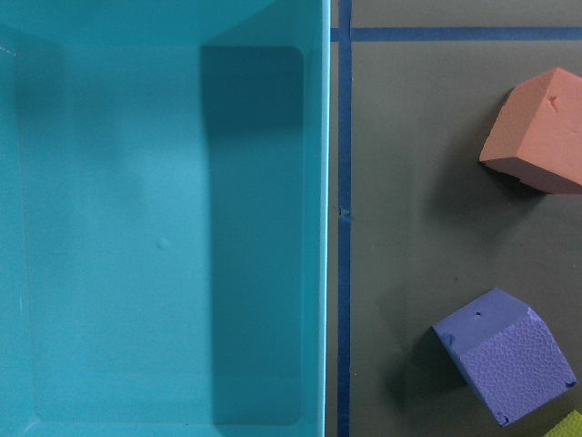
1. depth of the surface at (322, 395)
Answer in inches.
9.3 inches.
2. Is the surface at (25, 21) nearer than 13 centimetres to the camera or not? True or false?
false
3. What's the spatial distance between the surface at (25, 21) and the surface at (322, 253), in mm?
~246 millimetres
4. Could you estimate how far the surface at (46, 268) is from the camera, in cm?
Its depth is about 33.5 centimetres.
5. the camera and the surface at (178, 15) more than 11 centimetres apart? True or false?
true
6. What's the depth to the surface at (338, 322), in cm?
The surface at (338, 322) sits about 33.9 centimetres away.
